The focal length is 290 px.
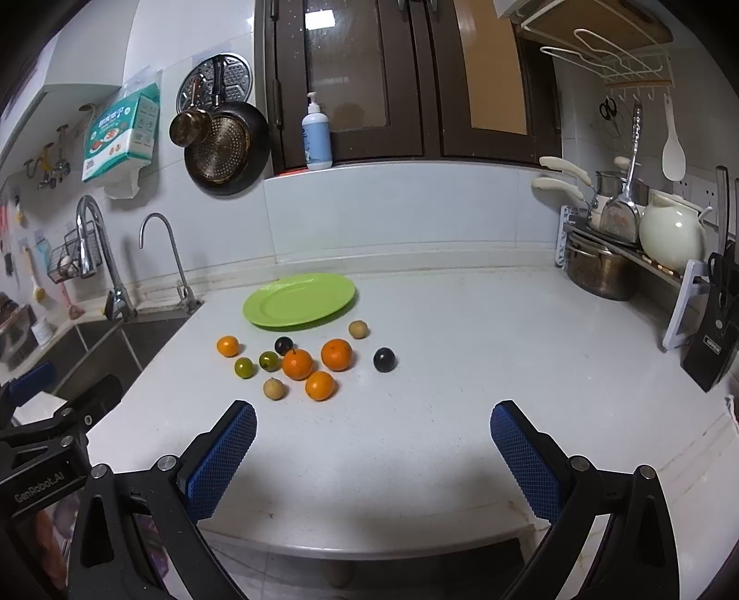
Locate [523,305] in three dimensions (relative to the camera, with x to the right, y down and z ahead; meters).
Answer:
(0.278, -0.021, 0.474)

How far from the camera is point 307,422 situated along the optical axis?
0.286 metres

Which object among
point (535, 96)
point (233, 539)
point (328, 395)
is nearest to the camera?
point (233, 539)

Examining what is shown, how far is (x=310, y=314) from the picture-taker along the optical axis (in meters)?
0.490

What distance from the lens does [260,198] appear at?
22.48 inches

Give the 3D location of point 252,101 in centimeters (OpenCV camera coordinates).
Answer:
(-26.5, -47.4, 45.2)

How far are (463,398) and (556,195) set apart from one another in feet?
1.954

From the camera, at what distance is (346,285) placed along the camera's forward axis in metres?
0.553

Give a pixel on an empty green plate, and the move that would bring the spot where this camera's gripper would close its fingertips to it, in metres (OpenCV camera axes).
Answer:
(299,300), offset (-0.145, -0.068, 0.414)

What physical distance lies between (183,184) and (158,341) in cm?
38.5

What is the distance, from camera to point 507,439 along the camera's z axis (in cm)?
9.1

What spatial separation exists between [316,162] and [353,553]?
652 mm

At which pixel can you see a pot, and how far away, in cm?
[600,273], 46.1 cm

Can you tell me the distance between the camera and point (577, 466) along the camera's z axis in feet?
0.197

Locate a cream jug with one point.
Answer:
(669, 240)

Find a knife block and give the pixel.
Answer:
(711, 341)

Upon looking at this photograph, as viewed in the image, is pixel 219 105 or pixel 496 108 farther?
pixel 496 108

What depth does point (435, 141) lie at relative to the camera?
0.570 metres

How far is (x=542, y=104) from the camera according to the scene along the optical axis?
493 millimetres

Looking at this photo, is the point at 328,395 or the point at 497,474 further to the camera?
the point at 328,395

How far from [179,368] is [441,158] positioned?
2.283ft
